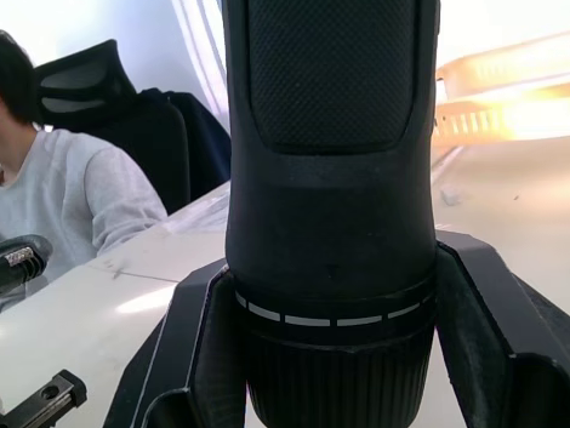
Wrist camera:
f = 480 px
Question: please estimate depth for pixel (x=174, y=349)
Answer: The camera is 6.7 centimeters from pixel (x=174, y=349).

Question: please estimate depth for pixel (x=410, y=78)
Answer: The camera is 6.8 centimeters from pixel (x=410, y=78).

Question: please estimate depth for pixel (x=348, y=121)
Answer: The camera is 6.8 centimeters from pixel (x=348, y=121).

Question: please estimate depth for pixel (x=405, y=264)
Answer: The camera is 7.6 centimeters from pixel (x=405, y=264).

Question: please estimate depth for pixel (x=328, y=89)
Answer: The camera is 6.6 centimeters from pixel (x=328, y=89).

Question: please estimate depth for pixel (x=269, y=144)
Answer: The camera is 7.0 centimeters from pixel (x=269, y=144).

